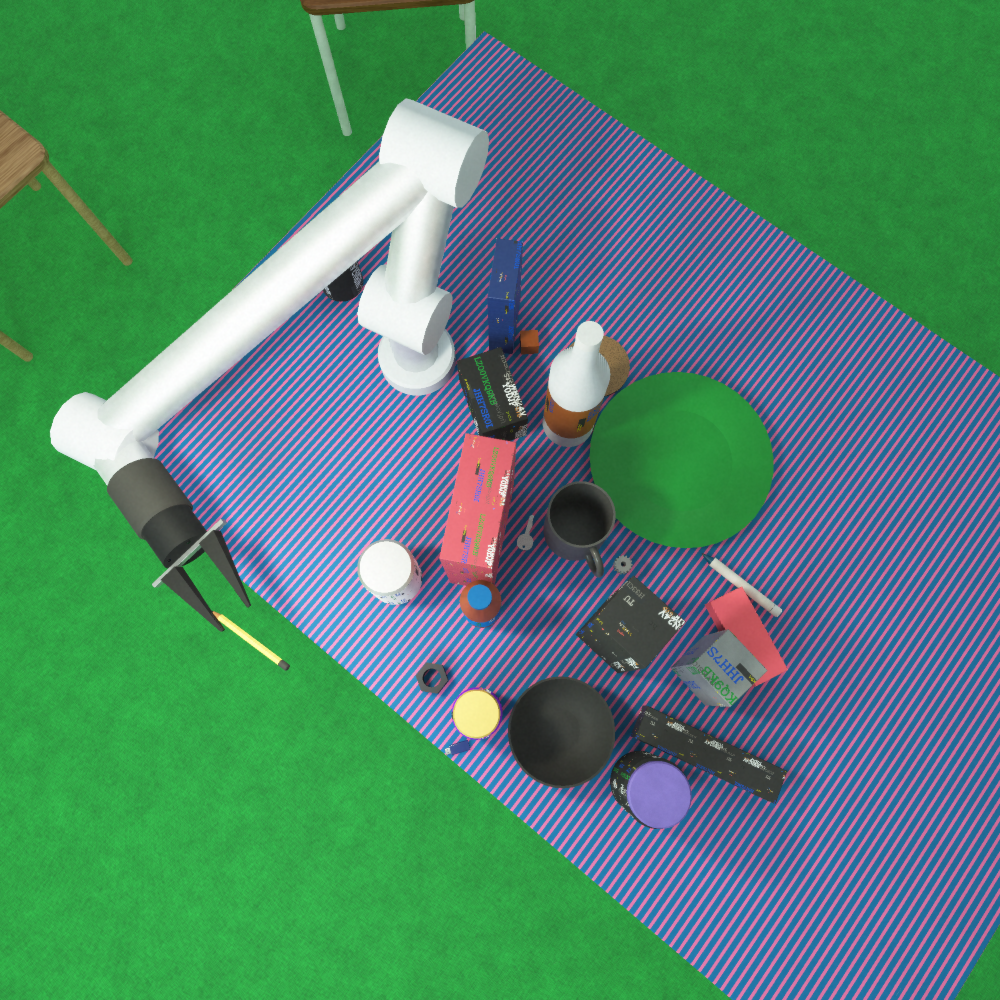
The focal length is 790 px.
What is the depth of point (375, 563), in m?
1.02
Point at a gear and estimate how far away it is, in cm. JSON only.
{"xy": [621, 568], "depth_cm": 111.3}
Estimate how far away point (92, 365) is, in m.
2.18
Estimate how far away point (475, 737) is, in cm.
96.1
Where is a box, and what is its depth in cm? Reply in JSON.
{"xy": [479, 510], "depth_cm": 93.3}
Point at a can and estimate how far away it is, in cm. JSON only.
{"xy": [389, 571], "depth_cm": 101.8}
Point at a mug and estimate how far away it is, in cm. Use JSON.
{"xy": [579, 523], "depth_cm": 114.1}
